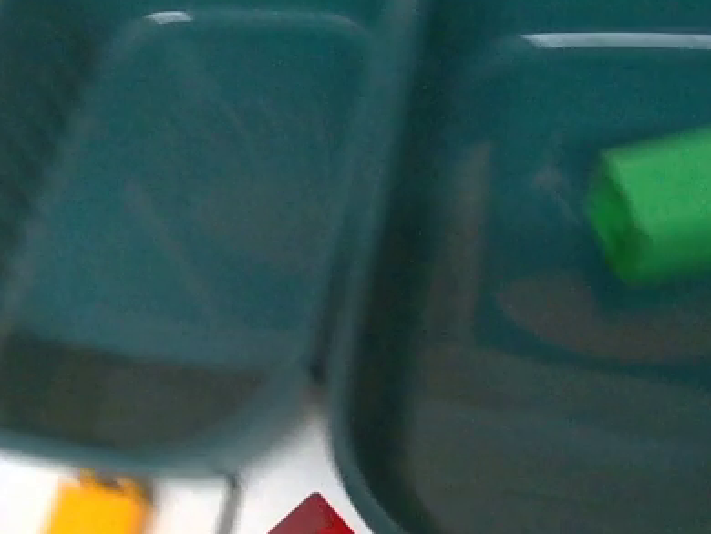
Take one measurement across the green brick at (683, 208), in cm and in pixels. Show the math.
True size ≈ 4.7 cm
Edge pixels: (668, 136), (698, 273)
Apparent size = sqrt((698 - 668)^2 + (273 - 136)^2) = 140 px
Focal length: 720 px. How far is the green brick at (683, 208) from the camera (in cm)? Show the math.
Depth = focal length * true size / apparent size = 720 * 4.7 / 140 = 24.2 cm
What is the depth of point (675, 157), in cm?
22.9
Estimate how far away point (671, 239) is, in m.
0.22
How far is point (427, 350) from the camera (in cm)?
25.1
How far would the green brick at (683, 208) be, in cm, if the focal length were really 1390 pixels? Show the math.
Depth = focal length * true size / apparent size = 1390 * 4.7 / 140 = 46.7 cm
